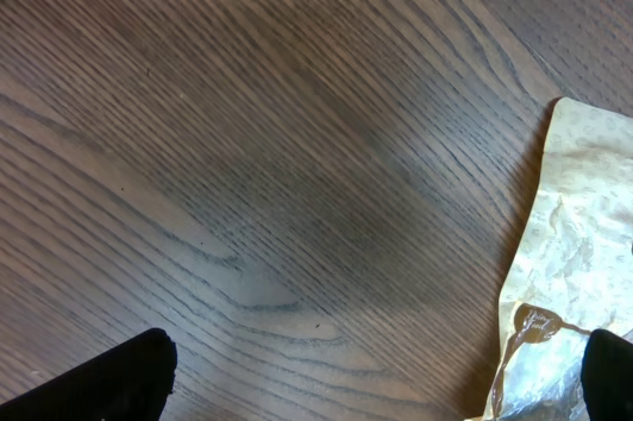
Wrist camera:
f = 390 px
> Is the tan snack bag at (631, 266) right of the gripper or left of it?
right
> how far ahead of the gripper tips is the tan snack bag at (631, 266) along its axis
0.096 m
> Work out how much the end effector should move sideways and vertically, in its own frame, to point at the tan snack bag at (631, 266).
0.134 m right and 0.039 m down
